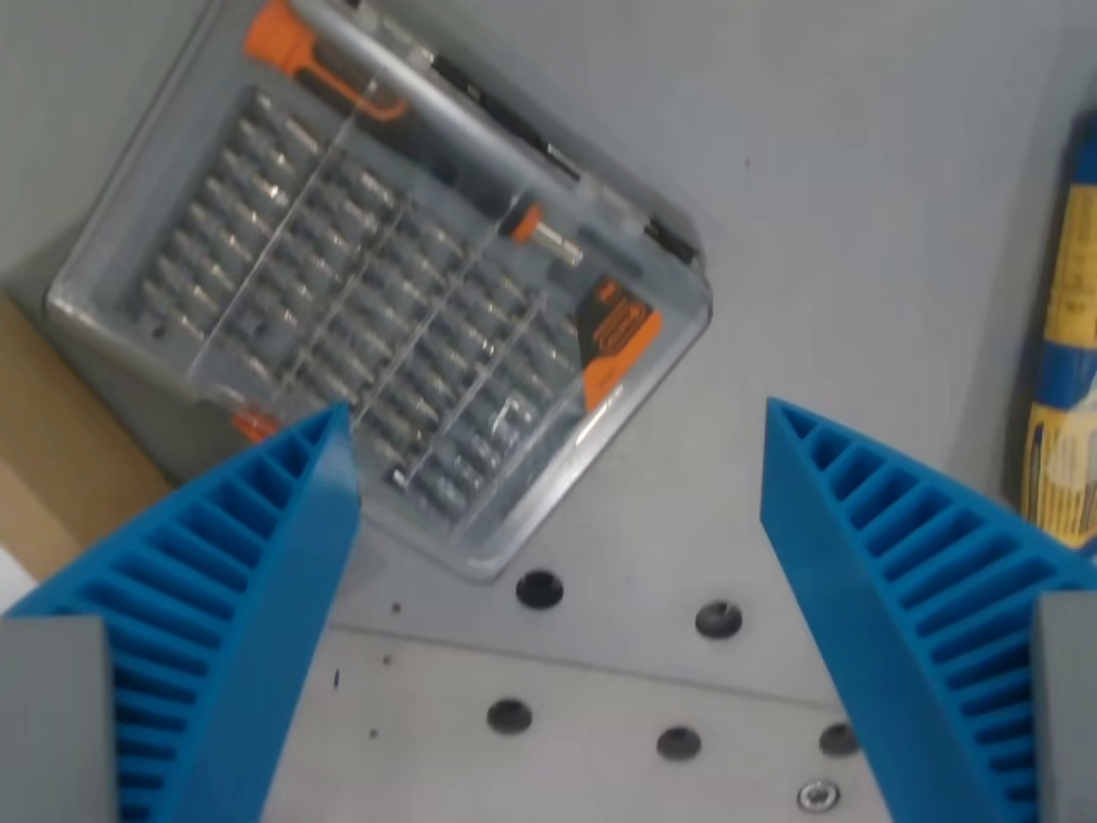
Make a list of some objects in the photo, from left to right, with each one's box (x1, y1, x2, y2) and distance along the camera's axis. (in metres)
- brown cardboard box: [0, 295, 170, 580], 0.319 m
- clear screwdriver bit case: [48, 0, 711, 578], 0.313 m

